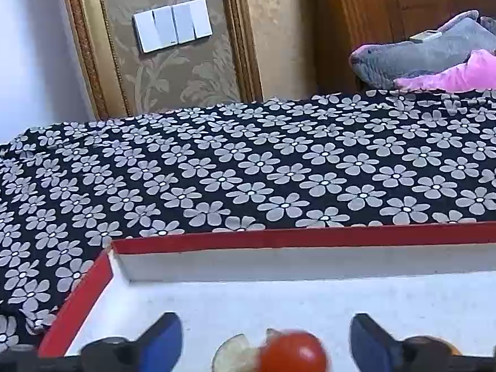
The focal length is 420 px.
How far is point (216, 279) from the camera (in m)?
0.255
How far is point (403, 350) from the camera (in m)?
0.095
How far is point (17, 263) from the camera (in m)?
0.317
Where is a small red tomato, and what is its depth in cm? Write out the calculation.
Location: (290, 359)
Edge pixels: (258, 364), (326, 364)
Size in pixels = 326 − 258 = 68 px
True size ≈ 2.4 cm
Distance from the camera = focal length × true size / size in pixels = 420 × 2.4 / 68 = 14.8 cm
